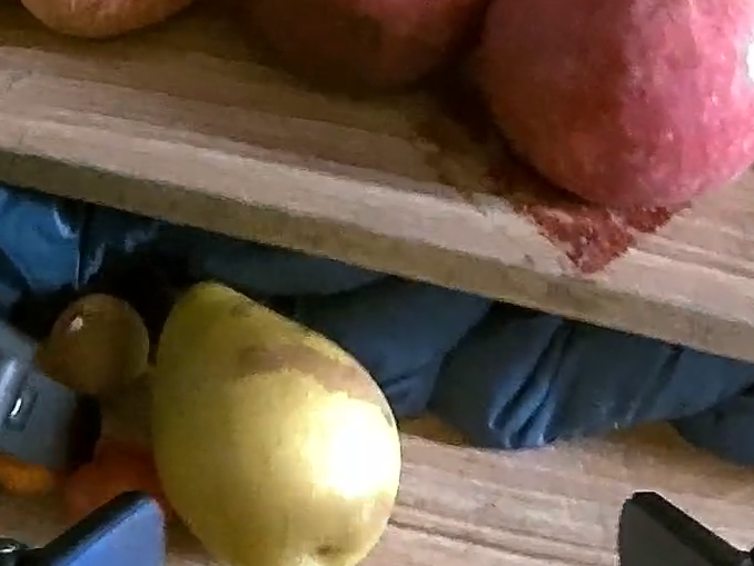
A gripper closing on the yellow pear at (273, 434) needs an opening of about 5.9 centimeters.
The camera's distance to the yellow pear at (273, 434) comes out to 16.0 centimeters.
